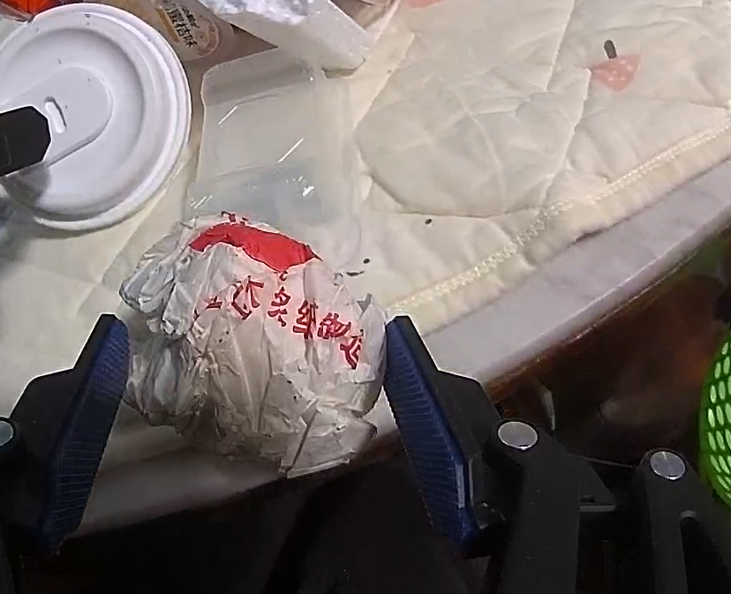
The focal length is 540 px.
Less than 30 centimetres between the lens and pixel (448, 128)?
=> Yep
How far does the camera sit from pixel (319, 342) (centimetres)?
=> 10.8 centimetres
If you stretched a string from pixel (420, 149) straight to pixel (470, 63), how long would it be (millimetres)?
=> 48 millimetres
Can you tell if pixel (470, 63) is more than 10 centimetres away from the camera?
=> Yep
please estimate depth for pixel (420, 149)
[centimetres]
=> 18.3 centimetres
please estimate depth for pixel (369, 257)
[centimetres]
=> 17.0 centimetres
